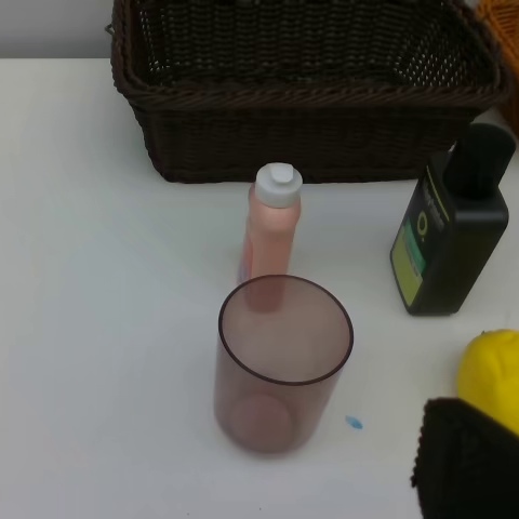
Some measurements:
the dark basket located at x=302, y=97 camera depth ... 475mm
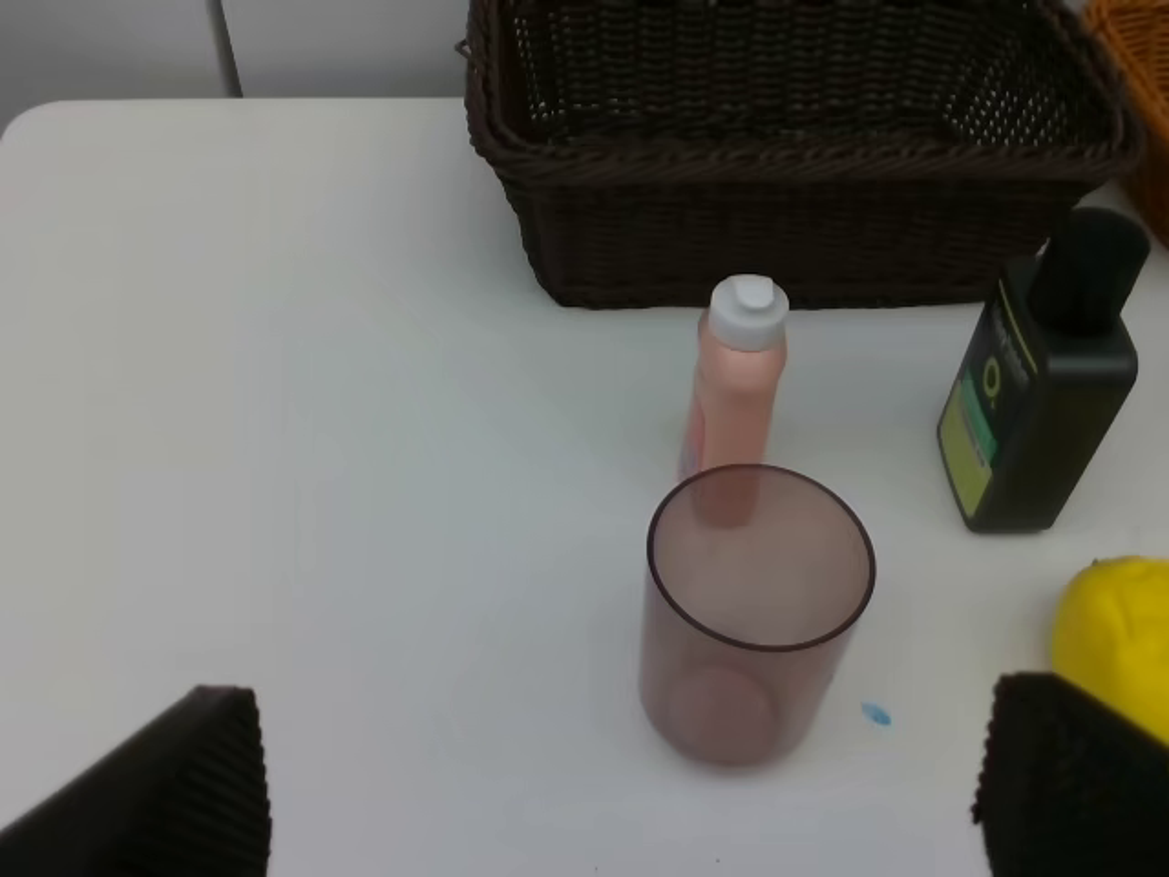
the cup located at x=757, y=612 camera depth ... 378mm
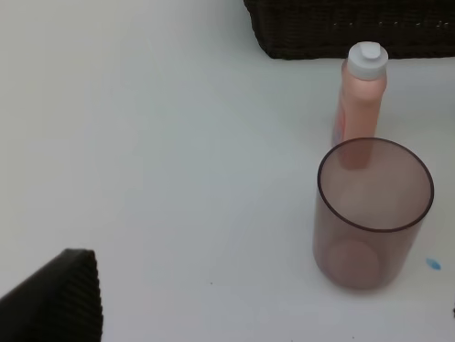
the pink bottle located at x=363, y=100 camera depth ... 399mm
